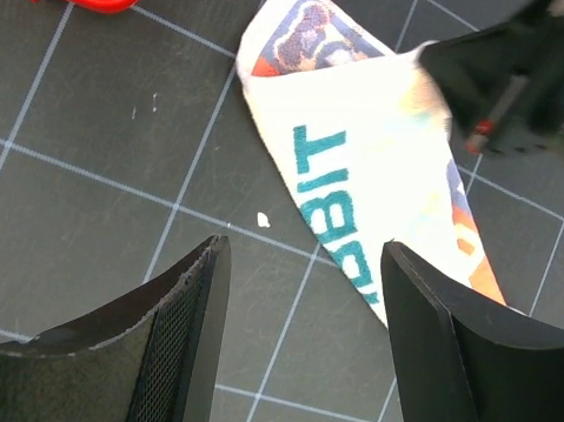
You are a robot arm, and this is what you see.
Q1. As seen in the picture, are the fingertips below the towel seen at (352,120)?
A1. yes

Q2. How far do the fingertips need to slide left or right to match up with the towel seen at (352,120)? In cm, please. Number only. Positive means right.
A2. 3.1

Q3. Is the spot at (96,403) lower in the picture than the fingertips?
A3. yes

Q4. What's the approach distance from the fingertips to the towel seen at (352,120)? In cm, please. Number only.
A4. 16.8

